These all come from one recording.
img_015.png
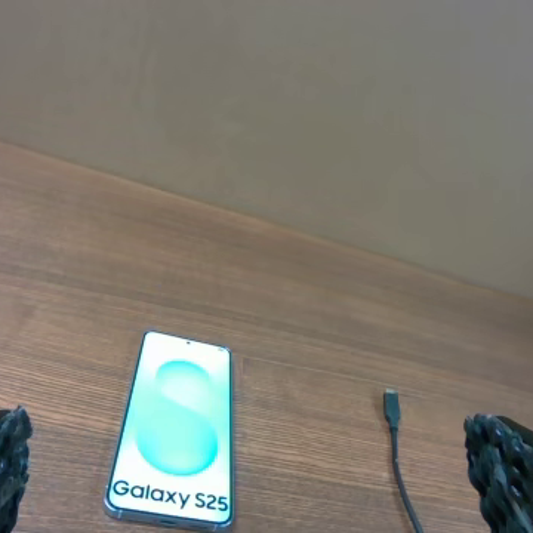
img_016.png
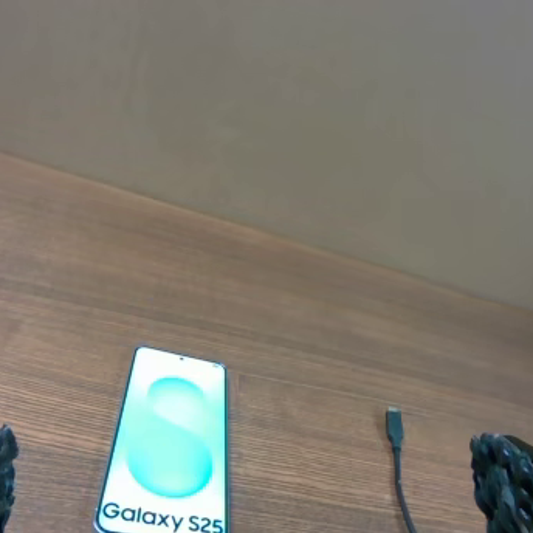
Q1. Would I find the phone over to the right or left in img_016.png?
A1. left

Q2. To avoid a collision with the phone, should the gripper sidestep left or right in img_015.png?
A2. right

